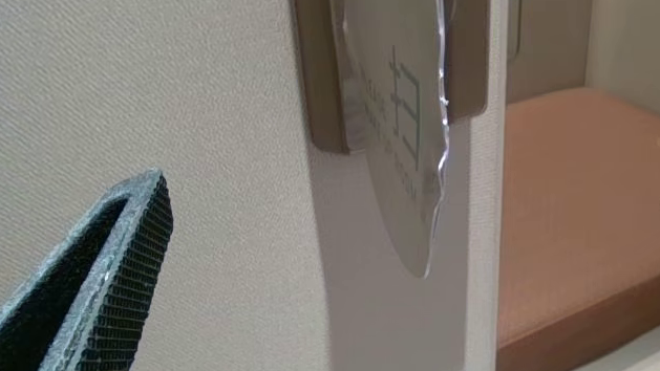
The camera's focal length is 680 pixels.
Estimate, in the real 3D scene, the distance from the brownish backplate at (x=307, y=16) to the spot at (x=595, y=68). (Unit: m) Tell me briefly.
Estimated: 0.99 m.
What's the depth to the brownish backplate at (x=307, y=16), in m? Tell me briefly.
0.24 m from the camera.
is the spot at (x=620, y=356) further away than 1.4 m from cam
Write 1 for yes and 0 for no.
0
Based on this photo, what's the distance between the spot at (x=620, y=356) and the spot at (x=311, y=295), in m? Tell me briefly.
Roughly 0.52 m in a straight line.
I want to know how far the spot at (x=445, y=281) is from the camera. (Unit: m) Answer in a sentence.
I'd say 0.34 m.
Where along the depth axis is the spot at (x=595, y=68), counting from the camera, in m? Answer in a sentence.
That's 1.11 m.
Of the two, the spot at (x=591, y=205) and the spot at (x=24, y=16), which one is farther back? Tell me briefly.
the spot at (x=591, y=205)
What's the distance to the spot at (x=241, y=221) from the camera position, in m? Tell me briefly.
Around 0.27 m.
